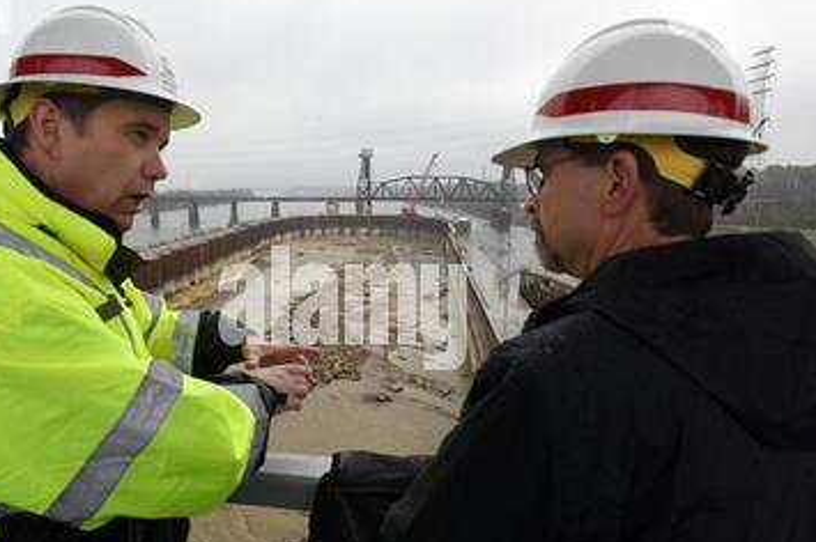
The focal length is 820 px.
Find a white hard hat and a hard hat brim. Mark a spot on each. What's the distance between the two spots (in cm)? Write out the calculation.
White hard hat: at (642, 90), depth: about 88.9 cm
Hard hat brim: at (104, 83), depth: about 96.7 cm
Gap across the image: about 60.7 cm
Depth gap = 96.7 - 88.9 = 7.8 cm
Distance = sqrt(gap across the image^2 + depth gap^2) = sqrt(60.7^2 + 7.8^2) = 61.2 cm
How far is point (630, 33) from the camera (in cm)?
89.3
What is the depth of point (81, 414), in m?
0.83
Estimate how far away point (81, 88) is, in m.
0.97
